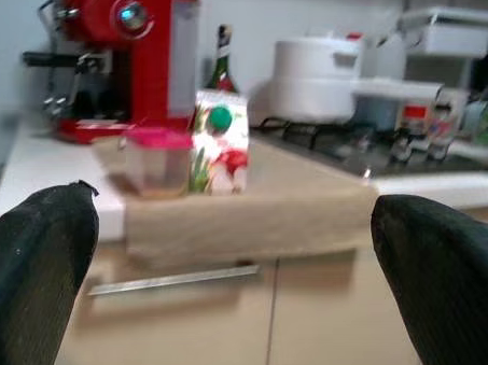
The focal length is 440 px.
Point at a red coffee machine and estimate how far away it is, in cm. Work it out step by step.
Location: (126, 40)
Endpoints: (23, 56), (196, 62)
Apparent size = √((196 − 23)² + (62 − 56)²) = 173 px
Real size ≈ 31.5 cm
Distance = focal length × real size / apparent size = 440 × 31.5 / 173 = 80.1 cm
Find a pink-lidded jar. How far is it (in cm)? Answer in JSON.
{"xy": [157, 151], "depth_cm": 46.4}
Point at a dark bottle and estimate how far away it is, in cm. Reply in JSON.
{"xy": [220, 81], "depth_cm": 95.3}
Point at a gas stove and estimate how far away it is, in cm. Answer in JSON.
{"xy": [353, 148], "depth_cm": 80.9}
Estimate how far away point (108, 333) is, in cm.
49.9
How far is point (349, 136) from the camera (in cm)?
87.8
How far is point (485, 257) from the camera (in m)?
0.067
